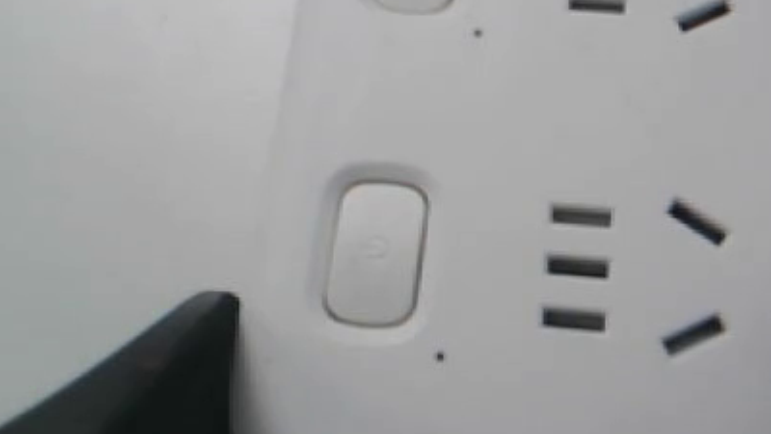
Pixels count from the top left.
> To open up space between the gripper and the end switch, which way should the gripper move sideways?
Right
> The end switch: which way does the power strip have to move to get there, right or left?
Left
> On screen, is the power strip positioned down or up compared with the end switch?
Up
